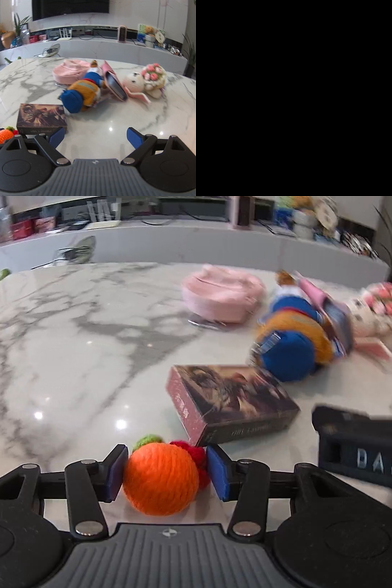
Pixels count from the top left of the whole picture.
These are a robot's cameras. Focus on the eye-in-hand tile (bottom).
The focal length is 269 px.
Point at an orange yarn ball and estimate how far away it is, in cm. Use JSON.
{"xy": [160, 482], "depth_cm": 11.7}
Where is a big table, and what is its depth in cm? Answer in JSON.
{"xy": [52, 333], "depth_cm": 30.8}
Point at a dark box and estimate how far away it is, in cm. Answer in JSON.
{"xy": [230, 403], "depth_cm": 17.4}
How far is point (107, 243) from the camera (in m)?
1.343
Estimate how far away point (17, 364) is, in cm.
26.7
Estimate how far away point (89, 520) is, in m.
0.065
